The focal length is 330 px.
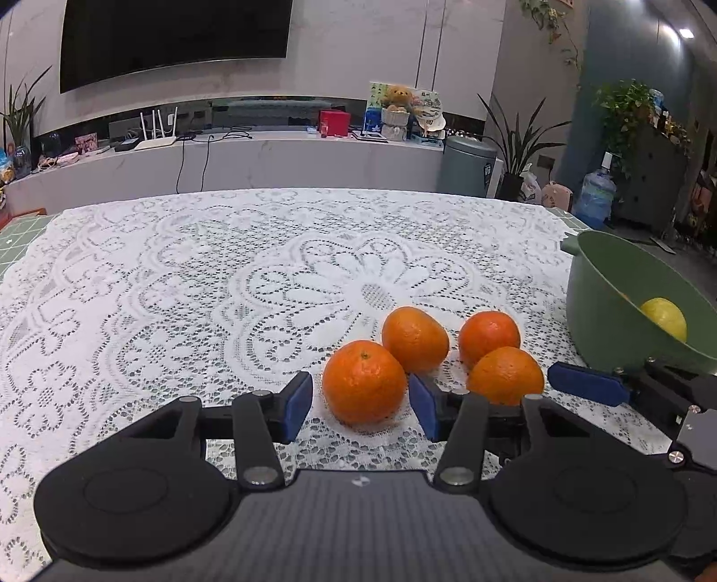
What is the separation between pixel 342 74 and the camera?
142.8 centimetres

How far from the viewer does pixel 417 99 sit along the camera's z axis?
1.550 meters

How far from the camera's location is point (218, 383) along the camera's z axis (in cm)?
19.2

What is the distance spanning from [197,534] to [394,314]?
0.589 ft

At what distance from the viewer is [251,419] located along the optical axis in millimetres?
85

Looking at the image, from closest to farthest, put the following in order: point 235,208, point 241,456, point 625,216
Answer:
point 241,456 → point 235,208 → point 625,216

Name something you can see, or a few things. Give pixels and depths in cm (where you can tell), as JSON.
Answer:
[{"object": "white lace tablecloth", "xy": [179, 278]}, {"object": "green bowl", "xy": [596, 323], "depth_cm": 20.5}]

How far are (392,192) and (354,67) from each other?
1.361 m

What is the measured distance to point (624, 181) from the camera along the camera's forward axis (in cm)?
188.4

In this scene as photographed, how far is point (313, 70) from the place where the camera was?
137.9 cm

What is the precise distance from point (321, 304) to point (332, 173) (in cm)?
136.2

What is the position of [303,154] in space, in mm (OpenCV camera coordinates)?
(-259, -656, 1401)

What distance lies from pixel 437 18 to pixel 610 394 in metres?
1.983

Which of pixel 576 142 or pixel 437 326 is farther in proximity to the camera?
pixel 576 142

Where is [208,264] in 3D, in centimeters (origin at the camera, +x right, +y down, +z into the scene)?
(-14.6, -3.4, 29.8)

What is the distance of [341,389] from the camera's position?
0.549 feet

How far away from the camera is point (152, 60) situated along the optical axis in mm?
1041
